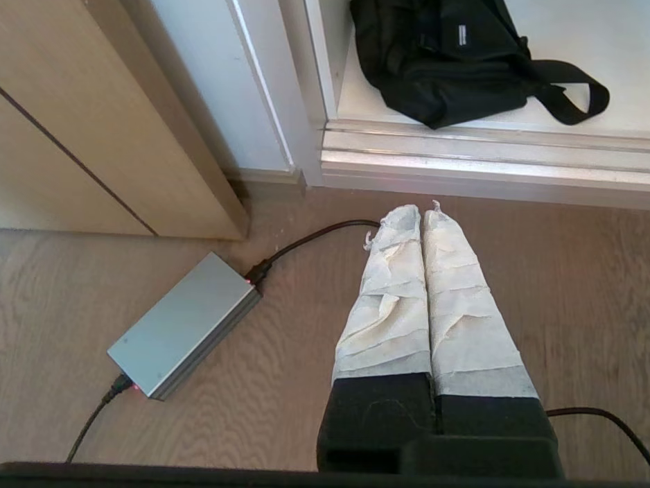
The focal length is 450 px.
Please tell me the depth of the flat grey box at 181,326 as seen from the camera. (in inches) The flat grey box at 181,326 sits about 27.0 in away.
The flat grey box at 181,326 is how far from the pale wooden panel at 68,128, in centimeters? Approximately 31.7 cm.
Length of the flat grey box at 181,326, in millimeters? Roughly 217 mm at its longest.
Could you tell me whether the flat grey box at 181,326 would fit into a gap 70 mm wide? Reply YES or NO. NO
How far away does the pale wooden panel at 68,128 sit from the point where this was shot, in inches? I'd estimate 19.9 in.
